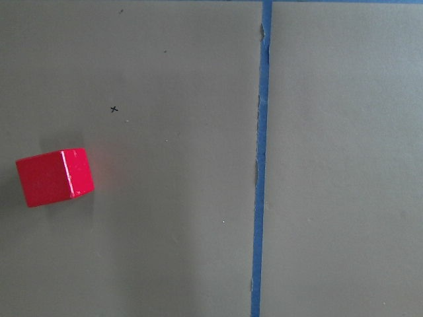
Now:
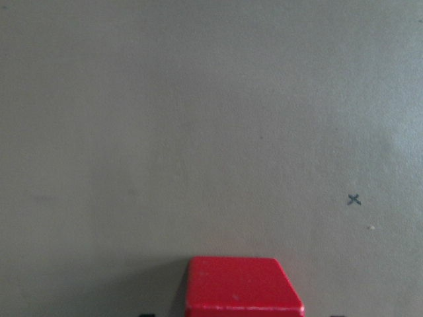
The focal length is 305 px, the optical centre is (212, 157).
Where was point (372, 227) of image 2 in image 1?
[127, 120]
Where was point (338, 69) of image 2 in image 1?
[86, 47]
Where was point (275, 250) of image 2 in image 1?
[82, 144]
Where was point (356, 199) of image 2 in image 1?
[115, 108]
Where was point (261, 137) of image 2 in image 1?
[59, 90]
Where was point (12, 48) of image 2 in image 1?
out of view
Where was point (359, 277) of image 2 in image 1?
[129, 148]
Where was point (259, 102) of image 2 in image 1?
[53, 73]
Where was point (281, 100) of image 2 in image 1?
[64, 69]
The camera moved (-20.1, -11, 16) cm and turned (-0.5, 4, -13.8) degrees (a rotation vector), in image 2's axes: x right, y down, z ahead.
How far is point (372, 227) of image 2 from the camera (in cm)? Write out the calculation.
Match in image 1: (127, 120)
Lens distortion: small
With the camera's turn undone = (127, 120) rotated by (0.5, -4, 13.8) degrees = (116, 94)
Shift in x = 116 − 372 = -256 px
Pixels from centre = 116 − 212 = -96 px
Depth = (focal length × move right − pixels from centre × move ahead) / shift = (305 × (-20.1) − (-96) × 16) / (-256) = (-6130.5 − (-1536)) / (-256) = -4594.5 / (-256) = 17.9 cm
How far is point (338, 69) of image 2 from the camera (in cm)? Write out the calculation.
Match in image 1: (86, 47)
Lens distortion: small
With the camera's turn undone = (86, 47) rotated by (0.5, -4, 13.8) degrees = (92, 10)
Shift in x = 92 − 338 = -246 px
Pixels from centre = 92 − 212 = -120 px
Depth = (focal length × move right − pixels from centre × move ahead) / shift = (305 × (-20.1) − (-120) × 16) / (-246) = (-6130.5 − (-1920)) / (-246) = -4210.5 / (-246) = 17.1 cm
